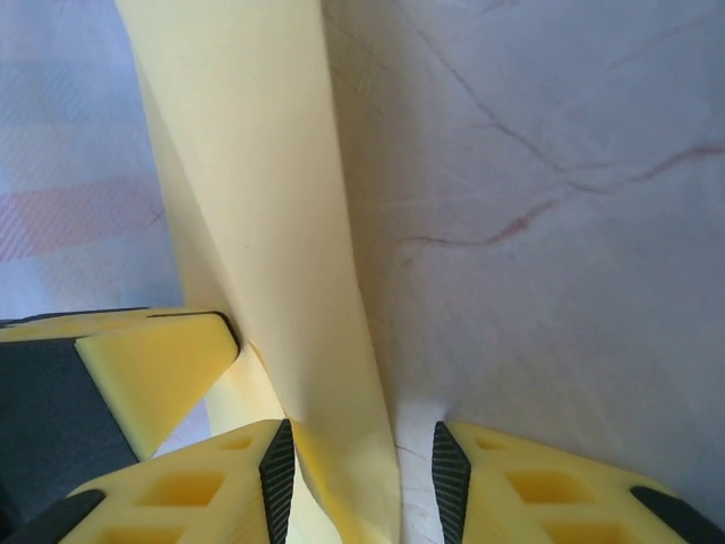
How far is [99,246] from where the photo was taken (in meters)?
0.204

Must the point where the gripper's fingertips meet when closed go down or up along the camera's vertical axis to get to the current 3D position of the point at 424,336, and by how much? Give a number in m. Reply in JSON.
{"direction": "up", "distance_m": 0.023}

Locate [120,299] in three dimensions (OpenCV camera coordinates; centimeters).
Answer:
(-11.0, 1.2, 20.5)

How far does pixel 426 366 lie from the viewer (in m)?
0.089

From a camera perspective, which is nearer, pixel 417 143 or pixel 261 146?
pixel 417 143

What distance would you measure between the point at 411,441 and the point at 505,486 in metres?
0.038

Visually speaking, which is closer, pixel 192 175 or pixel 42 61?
pixel 192 175

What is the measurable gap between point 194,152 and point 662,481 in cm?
12.4

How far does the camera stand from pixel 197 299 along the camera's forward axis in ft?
0.486

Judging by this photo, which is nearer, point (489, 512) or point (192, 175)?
point (489, 512)

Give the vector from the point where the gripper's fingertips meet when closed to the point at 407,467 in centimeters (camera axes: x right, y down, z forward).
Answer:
(1.0, 1.0, 1.0)

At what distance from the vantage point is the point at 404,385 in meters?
0.095

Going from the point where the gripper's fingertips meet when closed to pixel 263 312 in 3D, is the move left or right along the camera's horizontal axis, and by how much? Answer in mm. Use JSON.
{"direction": "left", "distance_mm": 27}

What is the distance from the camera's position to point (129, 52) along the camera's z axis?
13.2 centimetres

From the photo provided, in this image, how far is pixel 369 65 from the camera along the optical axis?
0.077 m

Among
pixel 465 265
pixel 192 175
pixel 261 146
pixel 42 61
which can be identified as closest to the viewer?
pixel 465 265

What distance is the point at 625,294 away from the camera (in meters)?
0.060

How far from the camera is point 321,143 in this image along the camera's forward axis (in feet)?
0.295

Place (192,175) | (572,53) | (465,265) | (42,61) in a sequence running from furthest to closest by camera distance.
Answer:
(42,61) → (192,175) → (465,265) → (572,53)

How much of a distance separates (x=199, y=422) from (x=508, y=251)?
0.158 meters

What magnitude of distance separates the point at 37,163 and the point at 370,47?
9.11 inches

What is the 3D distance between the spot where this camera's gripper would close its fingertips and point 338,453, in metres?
0.028

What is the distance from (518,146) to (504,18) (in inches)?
0.68

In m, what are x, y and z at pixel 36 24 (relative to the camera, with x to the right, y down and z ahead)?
(-0.126, -0.098, 0.174)

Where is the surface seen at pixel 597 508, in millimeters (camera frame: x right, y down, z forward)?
(31, 31, 58)

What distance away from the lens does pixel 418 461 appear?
0.100 metres
